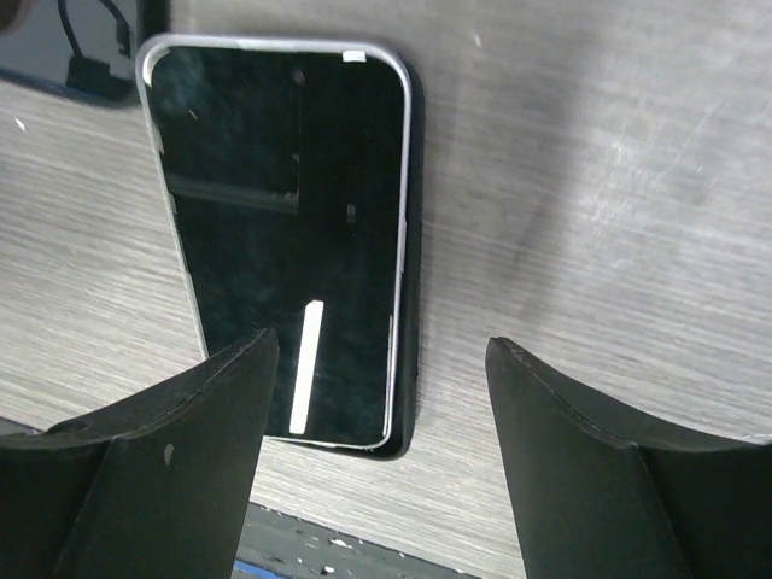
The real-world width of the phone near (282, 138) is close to 82 millimeters.
